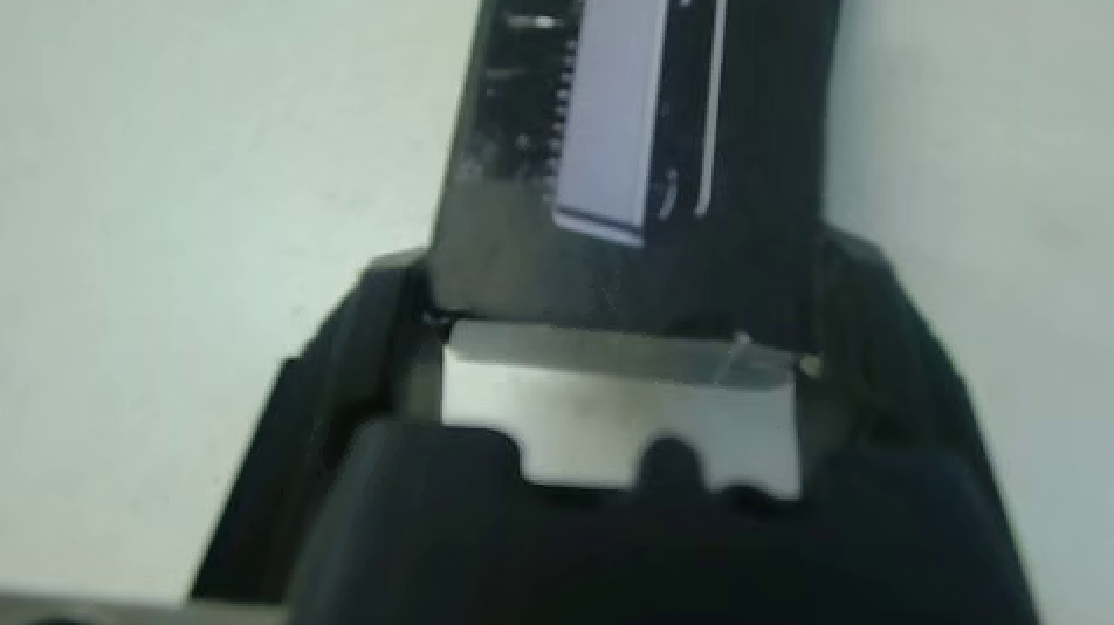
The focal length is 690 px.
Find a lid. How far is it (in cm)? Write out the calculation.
Pixel: (644, 52)
Edges: (473, 50), (825, 73)
Size in pixels = sqrt((825 - 473)^2 + (73 - 50)^2) = 353 px
True size: about 5.4 cm
Distance = focal length * true size / size in pixels = 690 * 5.4 / 353 = 10.6 cm
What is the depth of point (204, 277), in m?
0.163
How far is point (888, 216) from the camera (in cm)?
15.3
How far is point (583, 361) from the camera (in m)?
0.105
